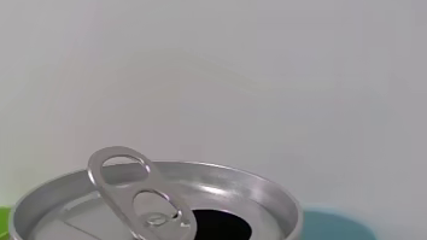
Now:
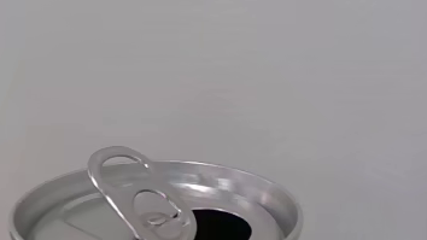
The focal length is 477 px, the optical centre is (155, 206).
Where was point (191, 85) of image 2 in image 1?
[218, 60]
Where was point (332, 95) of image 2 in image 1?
[282, 50]
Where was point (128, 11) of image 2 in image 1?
[183, 31]
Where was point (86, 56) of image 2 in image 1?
[163, 58]
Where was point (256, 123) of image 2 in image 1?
[251, 71]
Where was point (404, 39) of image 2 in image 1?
[306, 18]
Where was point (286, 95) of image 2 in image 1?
[262, 55]
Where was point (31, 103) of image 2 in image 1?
[133, 91]
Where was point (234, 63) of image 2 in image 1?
[237, 45]
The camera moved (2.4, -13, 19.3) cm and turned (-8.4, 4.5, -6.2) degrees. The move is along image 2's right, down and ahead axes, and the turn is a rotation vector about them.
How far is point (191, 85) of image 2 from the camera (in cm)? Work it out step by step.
Same point in image 1: (218, 60)
Lens distortion: small
With the camera's turn undone = (218, 60) rotated by (8.4, -4.5, 6.2) degrees = (203, -13)
Shift in y = -13 - 85 = -98 px
Pixels from centre = -13 - 206 = -219 px
Depth = (focal length * move down - pixels from centre * move ahead) / shift = (477 * (-13) - (-219) * 19.3) / (-98) = (-6201 - (-4226.7)) / (-98) = -1974.3 / (-98) = 20.1 cm
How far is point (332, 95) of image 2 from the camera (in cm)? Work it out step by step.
Same point in image 1: (282, 50)
Lens distortion: small
With the camera's turn undone = (282, 50) rotated by (8.4, -4.5, 6.2) degrees = (269, -14)
Shift in y = -14 - 95 = -109 px
Pixels from centre = -14 - 206 = -220 px
Depth = (focal length * move down - pixels from centre * move ahead) / shift = (477 * (-13) - (-220) * 19.3) / (-109) = (-6201 - (-4246)) / (-109) = -1955 / (-109) = 17.9 cm
